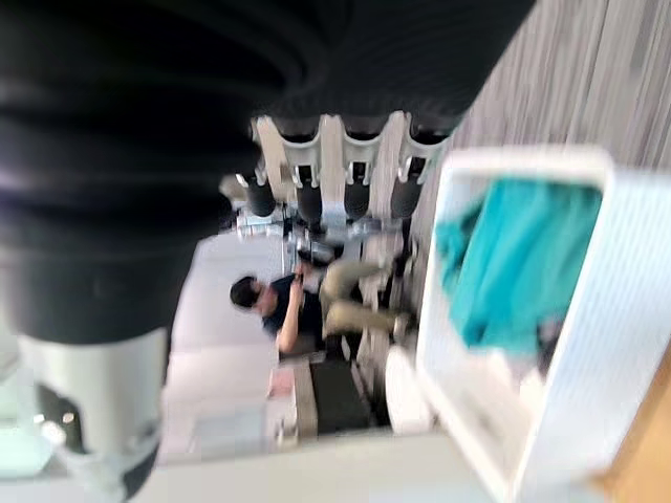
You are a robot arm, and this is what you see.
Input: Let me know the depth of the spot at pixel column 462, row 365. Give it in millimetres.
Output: Approx. 507 mm.
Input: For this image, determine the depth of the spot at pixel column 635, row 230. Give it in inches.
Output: Approx. 8.5 in.
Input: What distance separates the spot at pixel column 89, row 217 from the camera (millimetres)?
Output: Approx. 64 mm.
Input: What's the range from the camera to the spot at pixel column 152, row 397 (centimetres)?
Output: Approx. 9.7 cm.
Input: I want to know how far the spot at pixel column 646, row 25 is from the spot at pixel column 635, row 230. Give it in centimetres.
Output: Approx. 77.9 cm.
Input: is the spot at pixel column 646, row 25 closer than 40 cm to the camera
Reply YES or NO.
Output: NO.
